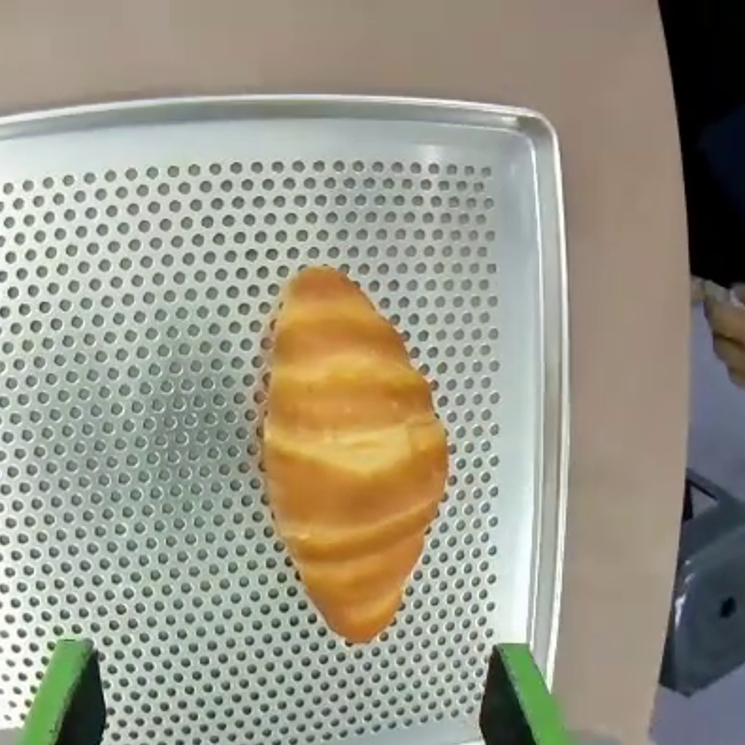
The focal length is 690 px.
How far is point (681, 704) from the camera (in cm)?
146.2
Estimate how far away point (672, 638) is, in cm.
90.1
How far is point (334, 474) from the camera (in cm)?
23.1
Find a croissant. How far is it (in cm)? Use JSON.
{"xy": [355, 457], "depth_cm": 22.9}
